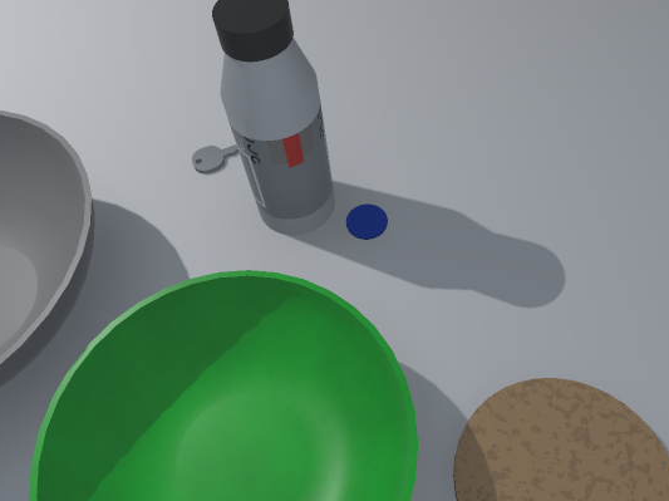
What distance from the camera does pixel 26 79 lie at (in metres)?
0.41

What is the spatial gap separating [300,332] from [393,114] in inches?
6.36

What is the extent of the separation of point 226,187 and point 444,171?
127 millimetres

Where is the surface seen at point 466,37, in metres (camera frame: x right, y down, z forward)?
(0.088, -0.142, 0.397)

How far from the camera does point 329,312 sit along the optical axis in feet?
0.85

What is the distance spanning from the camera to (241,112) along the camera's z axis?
0.823ft

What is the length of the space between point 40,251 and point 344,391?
18.9 cm

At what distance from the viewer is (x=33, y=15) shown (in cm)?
45.6

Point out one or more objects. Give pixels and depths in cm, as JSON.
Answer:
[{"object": "key", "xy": [211, 158], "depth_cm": 35.4}, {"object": "coaster", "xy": [566, 482], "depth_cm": 23.7}, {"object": "bowl", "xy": [226, 433], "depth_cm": 26.1}, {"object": "bottle", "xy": [274, 109], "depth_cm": 24.8}, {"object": "coin", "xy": [367, 221], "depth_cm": 32.0}]

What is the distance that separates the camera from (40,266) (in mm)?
320

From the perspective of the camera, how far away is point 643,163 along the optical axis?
1.070 feet

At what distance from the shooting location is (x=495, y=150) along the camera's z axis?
342mm

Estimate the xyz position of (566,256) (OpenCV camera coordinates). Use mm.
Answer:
(118, 3, 299)

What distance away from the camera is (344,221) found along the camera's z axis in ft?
1.06

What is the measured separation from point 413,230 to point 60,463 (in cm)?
19.9
